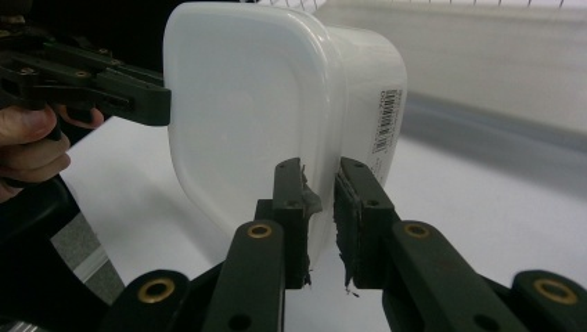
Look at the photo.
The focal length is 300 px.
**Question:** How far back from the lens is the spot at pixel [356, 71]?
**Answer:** about 11.4 cm

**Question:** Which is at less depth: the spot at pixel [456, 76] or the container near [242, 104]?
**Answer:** the container near [242, 104]

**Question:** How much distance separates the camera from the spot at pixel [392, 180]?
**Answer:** about 25.1 cm

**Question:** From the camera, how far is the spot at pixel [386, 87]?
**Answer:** about 13.5 cm

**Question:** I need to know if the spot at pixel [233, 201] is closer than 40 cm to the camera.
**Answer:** yes

